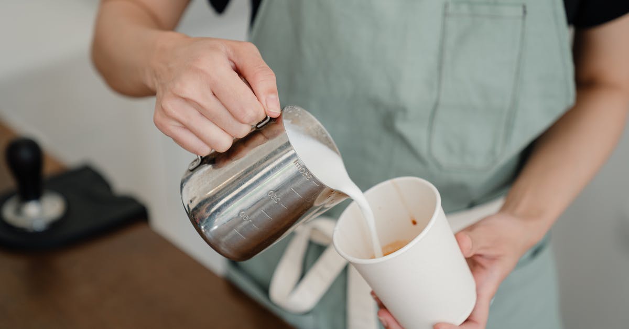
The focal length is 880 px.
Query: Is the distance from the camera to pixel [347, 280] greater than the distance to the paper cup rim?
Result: Yes.
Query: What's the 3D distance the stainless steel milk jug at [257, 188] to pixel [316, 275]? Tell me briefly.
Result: Estimated: 10.2 inches.
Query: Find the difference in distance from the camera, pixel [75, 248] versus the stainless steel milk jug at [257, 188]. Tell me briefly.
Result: Around 11.2 inches deeper.
